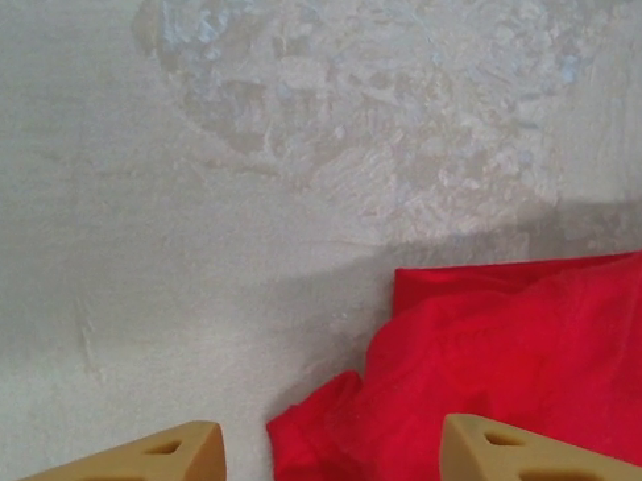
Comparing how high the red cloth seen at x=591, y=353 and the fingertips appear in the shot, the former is higher.
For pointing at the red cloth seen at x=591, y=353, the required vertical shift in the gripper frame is down.
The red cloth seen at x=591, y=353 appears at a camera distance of 0.16 m.
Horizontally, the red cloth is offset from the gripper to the right.
